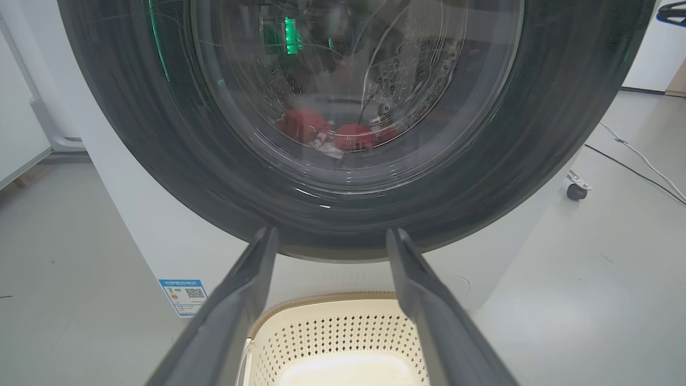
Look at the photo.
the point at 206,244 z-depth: 13.7in
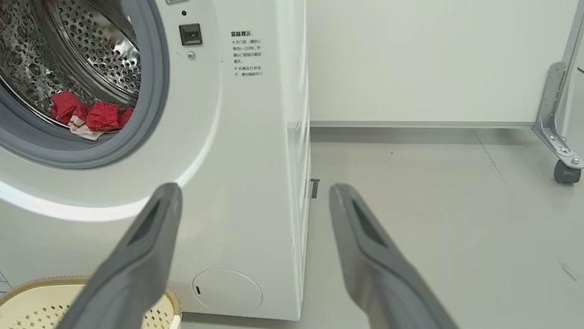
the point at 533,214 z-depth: 30.8in
